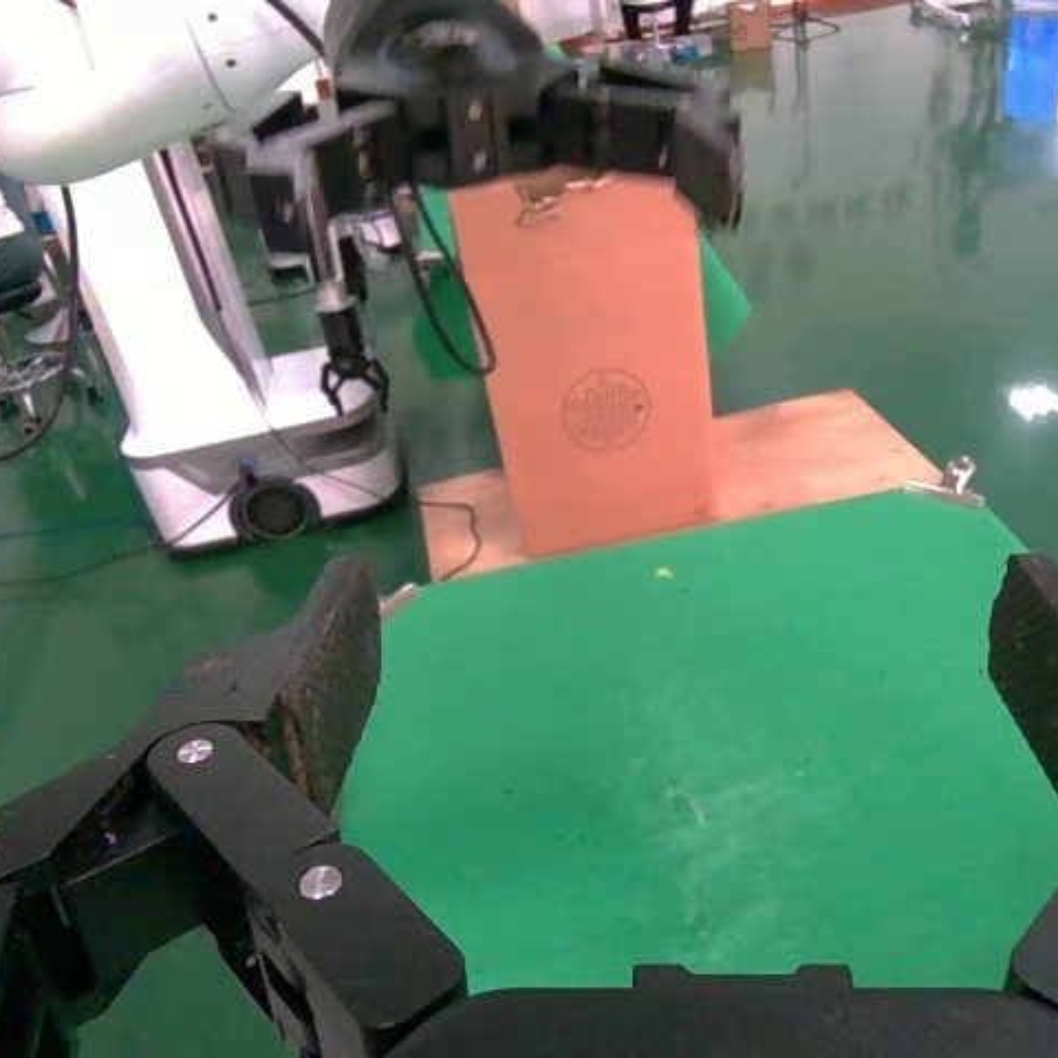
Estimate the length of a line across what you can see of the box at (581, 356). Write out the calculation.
Physical span ~ 34.2 cm
Opposite edges: (489, 374), (706, 333)
Span in the image = sqrt((706 - 489)**2 + (374 - 333)**2) = 221 px
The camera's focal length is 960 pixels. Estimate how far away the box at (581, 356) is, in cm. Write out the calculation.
Depth = focal length * physical span / span in the image = 960 * 34.2 / 221 = 148.6 cm
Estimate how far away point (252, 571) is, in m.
2.024
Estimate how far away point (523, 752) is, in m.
0.665
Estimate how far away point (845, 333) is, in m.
2.181
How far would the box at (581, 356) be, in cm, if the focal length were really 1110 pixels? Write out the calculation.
Depth = focal length * physical span / span in the image = 1110 * 34.2 / 221 = 171.8 cm
